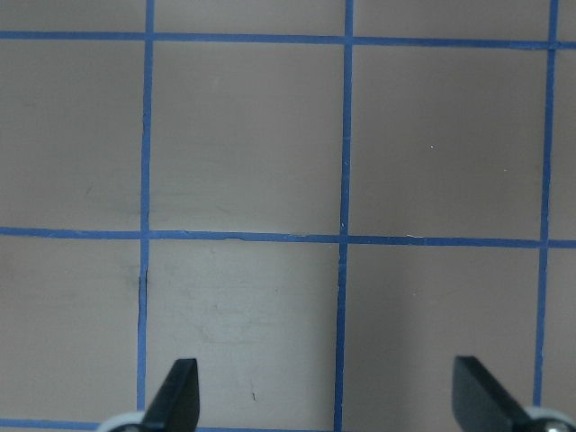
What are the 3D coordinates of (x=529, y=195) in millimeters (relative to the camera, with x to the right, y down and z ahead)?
(286, -23, 500)

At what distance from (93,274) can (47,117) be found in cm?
19.9

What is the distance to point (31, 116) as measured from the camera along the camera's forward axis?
504mm

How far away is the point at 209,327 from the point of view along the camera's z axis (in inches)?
19.88

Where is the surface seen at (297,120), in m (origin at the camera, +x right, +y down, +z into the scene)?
(0.007, -0.114, 0.501)

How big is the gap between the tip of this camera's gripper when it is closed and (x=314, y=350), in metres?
0.36

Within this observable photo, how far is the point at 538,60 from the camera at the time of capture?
497 millimetres

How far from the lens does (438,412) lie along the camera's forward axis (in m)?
0.50

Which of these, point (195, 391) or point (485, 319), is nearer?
point (195, 391)

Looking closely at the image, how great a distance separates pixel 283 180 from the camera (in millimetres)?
502

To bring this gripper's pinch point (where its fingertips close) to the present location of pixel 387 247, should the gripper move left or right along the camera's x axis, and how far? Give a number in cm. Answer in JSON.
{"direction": "right", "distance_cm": 10.3}

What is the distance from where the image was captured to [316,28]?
499mm

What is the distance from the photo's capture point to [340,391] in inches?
19.83

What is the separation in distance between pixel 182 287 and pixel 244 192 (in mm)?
138

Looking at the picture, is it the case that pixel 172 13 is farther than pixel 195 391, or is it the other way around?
pixel 172 13

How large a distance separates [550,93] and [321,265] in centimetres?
34.4

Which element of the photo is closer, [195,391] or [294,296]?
[195,391]

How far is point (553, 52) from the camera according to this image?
0.50m

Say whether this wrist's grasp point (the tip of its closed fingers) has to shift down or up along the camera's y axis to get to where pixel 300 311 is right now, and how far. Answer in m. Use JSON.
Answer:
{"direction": "down", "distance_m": 0.059}

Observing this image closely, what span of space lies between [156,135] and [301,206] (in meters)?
0.20

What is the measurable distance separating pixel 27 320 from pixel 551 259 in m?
0.64

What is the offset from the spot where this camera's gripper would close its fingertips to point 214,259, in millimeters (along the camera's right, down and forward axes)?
(-105, -5, 344)

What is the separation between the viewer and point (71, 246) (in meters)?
0.51

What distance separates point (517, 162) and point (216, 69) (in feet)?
1.24

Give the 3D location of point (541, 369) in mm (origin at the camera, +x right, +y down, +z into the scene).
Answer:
(302, 187, 502)
